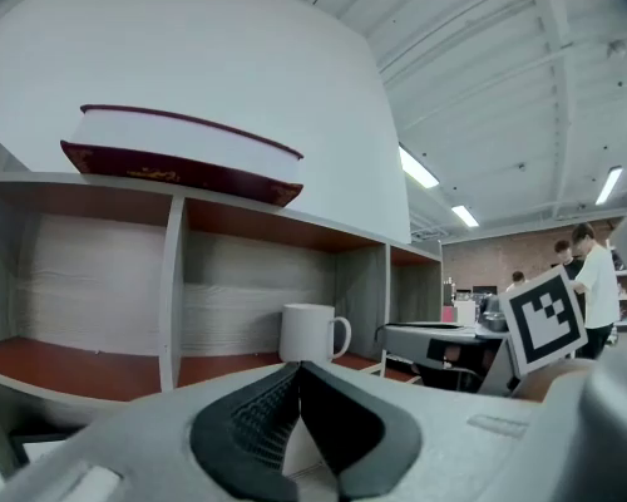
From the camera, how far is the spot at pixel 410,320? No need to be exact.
487 mm
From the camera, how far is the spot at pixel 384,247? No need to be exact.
317 mm
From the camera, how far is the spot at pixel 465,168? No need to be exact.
2302 mm
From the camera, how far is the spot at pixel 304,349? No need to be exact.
239 mm
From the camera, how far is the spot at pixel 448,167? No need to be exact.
2366 mm
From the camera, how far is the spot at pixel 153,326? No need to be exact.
211 mm
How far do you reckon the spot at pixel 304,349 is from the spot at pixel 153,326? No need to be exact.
226 mm
